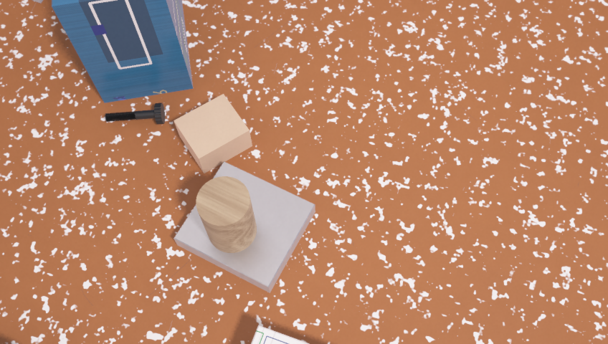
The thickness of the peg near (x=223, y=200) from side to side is 3cm.
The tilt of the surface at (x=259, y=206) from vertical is 90°.
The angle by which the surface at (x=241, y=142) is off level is 90°.
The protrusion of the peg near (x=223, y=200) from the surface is 4cm.
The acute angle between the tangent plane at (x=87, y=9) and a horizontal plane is 90°.
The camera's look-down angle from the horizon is 64°.
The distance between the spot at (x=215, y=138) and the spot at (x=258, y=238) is 7cm.
